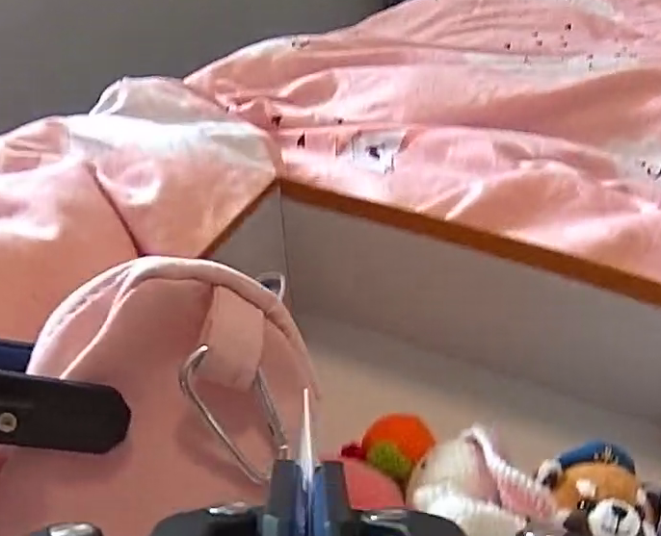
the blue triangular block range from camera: not found
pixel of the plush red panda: (603, 492)
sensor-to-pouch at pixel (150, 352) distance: 0.194 m
